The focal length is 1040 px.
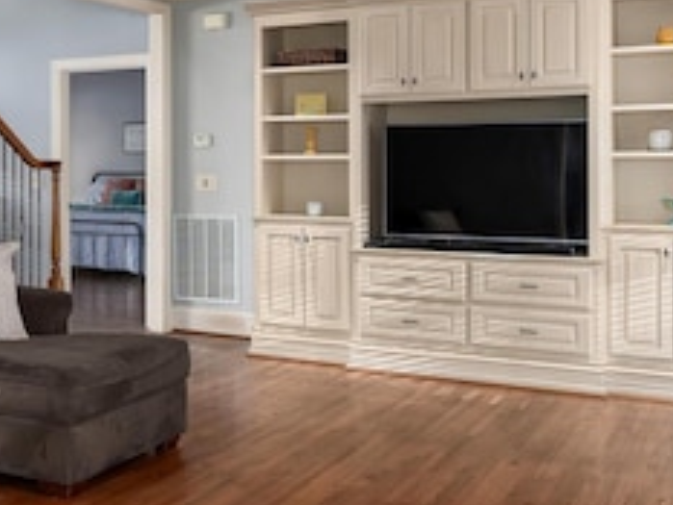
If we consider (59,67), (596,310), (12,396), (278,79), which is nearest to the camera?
(12,396)

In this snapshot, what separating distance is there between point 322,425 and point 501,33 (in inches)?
102

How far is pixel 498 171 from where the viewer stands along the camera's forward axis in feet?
21.1

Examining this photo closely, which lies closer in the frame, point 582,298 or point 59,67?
point 582,298

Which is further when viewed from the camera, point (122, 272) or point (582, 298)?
point (122, 272)

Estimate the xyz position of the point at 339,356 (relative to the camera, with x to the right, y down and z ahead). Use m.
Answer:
(0.00, 0.66, 6.78)

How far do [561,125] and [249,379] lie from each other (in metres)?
2.31

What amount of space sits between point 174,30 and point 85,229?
3.94 m

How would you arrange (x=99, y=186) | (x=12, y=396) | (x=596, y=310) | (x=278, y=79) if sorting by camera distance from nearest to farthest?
(x=12, y=396) → (x=596, y=310) → (x=278, y=79) → (x=99, y=186)

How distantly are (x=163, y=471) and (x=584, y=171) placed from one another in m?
3.19

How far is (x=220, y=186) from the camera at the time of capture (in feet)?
24.6

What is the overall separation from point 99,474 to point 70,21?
6.29 meters

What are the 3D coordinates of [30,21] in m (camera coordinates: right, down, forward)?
(-2.91, -2.21, 9.51)

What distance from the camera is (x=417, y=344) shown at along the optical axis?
21.3 ft

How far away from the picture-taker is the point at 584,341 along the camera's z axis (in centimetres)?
615

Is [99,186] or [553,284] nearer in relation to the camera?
[553,284]

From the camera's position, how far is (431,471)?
176 inches

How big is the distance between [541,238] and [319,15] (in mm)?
1964

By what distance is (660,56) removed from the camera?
6414 millimetres

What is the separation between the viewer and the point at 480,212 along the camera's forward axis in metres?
6.50

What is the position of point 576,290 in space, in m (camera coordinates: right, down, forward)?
(1.29, 0.20, 6.15)

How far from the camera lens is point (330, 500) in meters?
3.99

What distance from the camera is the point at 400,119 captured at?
22.7 feet
